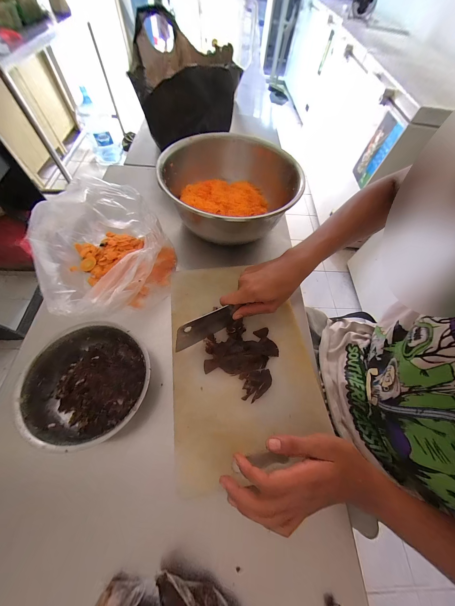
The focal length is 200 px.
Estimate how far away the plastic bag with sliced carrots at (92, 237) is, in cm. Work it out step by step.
Edge pixels: (29, 248), (173, 248)
Real span: about 26.3 cm
Span in pixels = 173 - 29 = 144 px
Depth = focal length * real span / span in pixels = 200 * 26.3 / 144 = 36.5 cm
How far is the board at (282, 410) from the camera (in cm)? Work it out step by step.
Edge pixels: (212, 268), (212, 492)
Real span: about 38.6 cm
Span in pixels = 492 - 268 = 224 px
Depth = focal length * real span / span in pixels = 200 * 38.6 / 224 = 34.5 cm
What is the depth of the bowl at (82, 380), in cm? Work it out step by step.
Edge pixels: (18, 387), (148, 387)
Real span: about 18.5 cm
Span in pixels = 148 - 18 = 130 px
Depth = focal length * real span / span in pixels = 200 * 18.5 / 130 = 28.5 cm
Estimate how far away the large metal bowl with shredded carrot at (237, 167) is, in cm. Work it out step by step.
Edge pixels: (157, 181), (305, 181)
Real span: about 32.8 cm
Span in pixels = 305 - 157 = 148 px
Depth = focal length * real span / span in pixels = 200 * 32.8 / 148 = 44.3 cm
